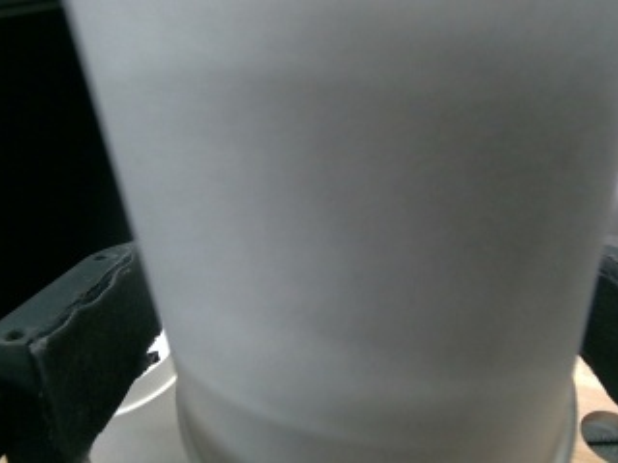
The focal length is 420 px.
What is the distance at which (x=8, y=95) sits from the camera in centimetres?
95.2

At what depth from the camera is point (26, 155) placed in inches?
39.58

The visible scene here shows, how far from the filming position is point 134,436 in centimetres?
16.8

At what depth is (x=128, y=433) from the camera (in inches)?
6.54

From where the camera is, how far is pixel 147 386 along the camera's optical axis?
16.3cm

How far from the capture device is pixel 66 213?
3.638 feet

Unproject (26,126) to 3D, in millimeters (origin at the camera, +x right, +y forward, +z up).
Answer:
(-661, 996, 246)

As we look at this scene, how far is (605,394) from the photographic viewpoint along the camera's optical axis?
375 millimetres

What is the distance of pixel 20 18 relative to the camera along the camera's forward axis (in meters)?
0.944

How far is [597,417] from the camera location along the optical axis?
1.181ft
